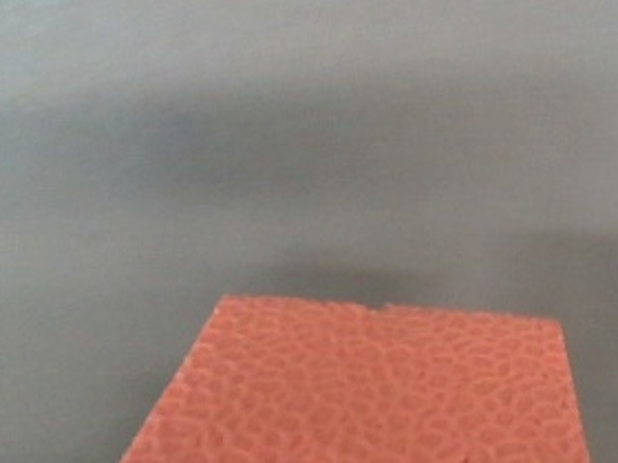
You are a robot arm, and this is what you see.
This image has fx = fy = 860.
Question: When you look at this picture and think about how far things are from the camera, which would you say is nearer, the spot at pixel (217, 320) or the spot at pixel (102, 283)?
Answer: The spot at pixel (217, 320).

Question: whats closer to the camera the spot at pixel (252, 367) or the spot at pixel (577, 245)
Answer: The spot at pixel (252, 367).

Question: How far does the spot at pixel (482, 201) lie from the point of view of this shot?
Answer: 0.213 m.

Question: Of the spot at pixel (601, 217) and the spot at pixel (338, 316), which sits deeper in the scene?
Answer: The spot at pixel (601, 217).

